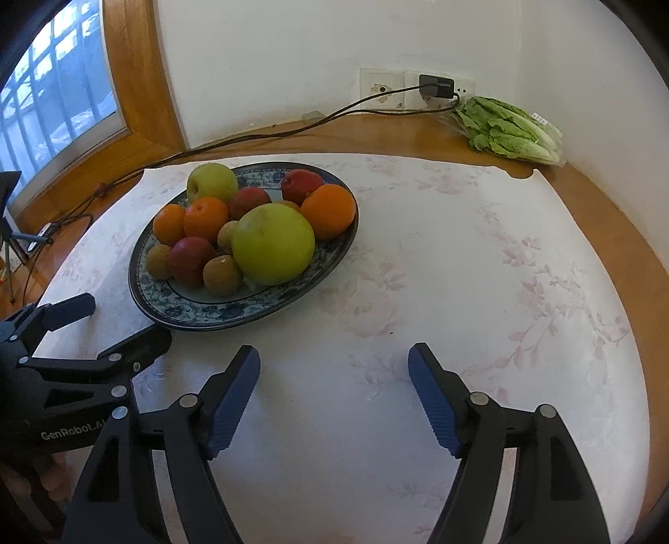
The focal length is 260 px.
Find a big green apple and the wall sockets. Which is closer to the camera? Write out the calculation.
Big green apple: at (273, 244), depth ~ 12.1 cm
Wall sockets: at (412, 101), depth ~ 40.1 cm
Depths: 12.1 < 40.1
Closer to the camera: big green apple
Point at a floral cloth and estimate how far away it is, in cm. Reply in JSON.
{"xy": [481, 260], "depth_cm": 15.9}
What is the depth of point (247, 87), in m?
0.329
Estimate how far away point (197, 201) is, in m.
0.157
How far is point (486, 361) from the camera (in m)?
0.115
